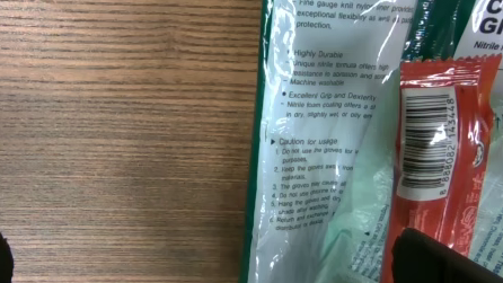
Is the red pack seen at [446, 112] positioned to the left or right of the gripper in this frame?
right

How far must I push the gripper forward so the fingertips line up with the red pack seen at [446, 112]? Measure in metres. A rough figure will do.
around 0.02 m

